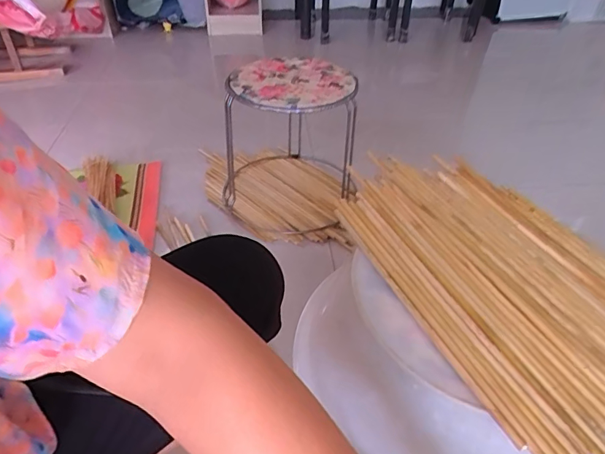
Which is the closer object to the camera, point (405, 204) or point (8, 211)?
point (8, 211)

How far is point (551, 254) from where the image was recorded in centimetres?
57.0

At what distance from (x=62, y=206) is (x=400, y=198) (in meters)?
0.521

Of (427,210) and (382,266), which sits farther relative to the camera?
(427,210)

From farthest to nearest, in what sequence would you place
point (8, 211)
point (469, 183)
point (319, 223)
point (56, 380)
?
1. point (319, 223)
2. point (469, 183)
3. point (56, 380)
4. point (8, 211)

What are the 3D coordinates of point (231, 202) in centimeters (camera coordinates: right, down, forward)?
(-18.4, -6.5, 115.8)

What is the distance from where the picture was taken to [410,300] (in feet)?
1.671

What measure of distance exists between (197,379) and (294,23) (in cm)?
270.8

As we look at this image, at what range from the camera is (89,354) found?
230mm

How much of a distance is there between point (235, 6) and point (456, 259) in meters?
2.236

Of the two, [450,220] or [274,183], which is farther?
[274,183]

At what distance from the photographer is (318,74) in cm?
109.0

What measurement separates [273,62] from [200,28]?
1.329 metres

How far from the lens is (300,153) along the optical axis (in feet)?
4.407

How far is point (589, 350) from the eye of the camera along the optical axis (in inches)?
17.87

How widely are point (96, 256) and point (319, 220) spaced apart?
919mm

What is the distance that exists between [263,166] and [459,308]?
36.39 inches

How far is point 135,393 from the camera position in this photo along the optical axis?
269 millimetres

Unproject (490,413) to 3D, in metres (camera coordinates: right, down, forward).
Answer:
(0.171, 0.170, 0.406)

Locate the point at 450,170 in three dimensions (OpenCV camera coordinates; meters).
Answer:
(0.234, -0.089, 0.703)

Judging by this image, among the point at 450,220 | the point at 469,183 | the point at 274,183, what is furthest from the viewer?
the point at 274,183

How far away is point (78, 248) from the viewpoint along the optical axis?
0.209 meters

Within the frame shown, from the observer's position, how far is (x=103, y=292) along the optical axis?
216mm
